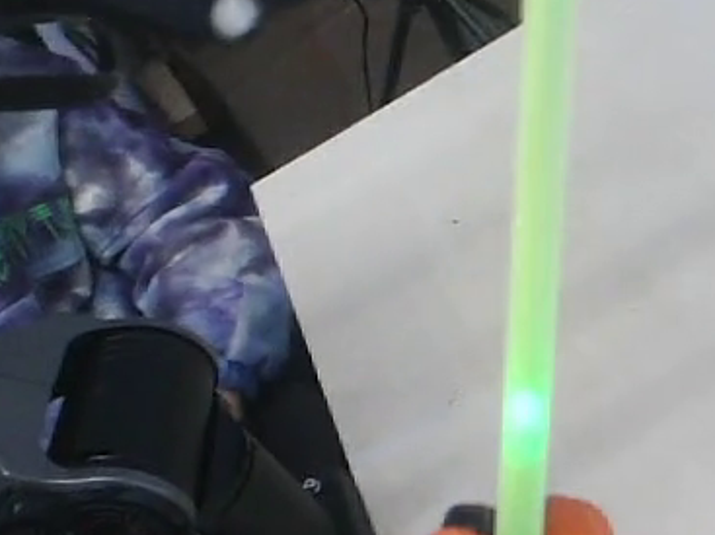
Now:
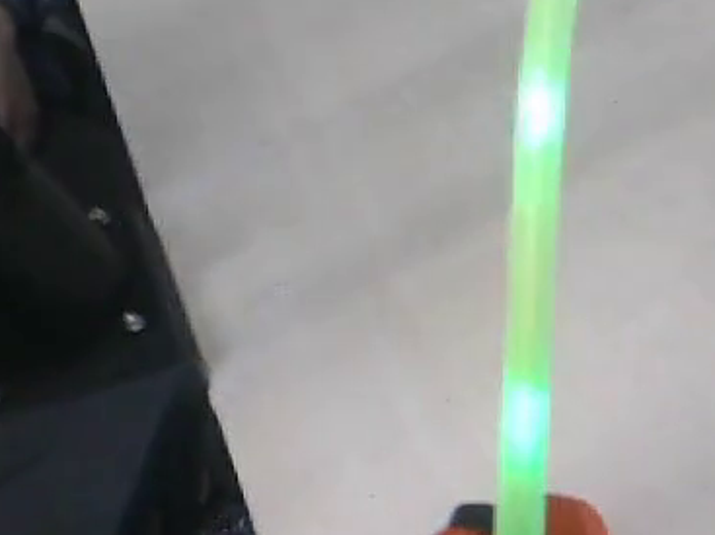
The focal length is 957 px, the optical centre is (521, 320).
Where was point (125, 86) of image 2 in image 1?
[327, 358]
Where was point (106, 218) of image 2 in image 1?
[317, 486]
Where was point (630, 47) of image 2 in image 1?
out of view
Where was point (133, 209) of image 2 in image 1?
[339, 472]
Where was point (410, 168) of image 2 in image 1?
[587, 415]
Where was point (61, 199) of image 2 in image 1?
[281, 477]
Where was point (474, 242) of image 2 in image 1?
[656, 485]
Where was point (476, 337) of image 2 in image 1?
out of view
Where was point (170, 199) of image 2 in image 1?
[370, 460]
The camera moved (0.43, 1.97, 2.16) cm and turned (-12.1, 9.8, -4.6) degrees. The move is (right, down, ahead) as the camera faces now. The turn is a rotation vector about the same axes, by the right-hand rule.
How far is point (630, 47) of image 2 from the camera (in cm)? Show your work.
Match in image 1: out of view, so can't triangulate
Depth by eye ≈ 51.2 cm
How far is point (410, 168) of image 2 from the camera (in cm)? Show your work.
Match in image 1: (587, 415)
Lens distortion: small
Corrected for the turn = (587, 415) rotated by (12.1, -9.8, 4.6) degrees = (423, 210)
Parallax in y = 210 - 168 = 42 px
Pixels from centre = 210 - 320 = -110 px
Depth = (focal length × move down - pixels from centre × move ahead) / parallax = (957 × 1.97 - (-110) × 2.16) / 42 = (1885.29 - (-237.6)) / 42 = 2122.89 / 42 = 50.5 cm
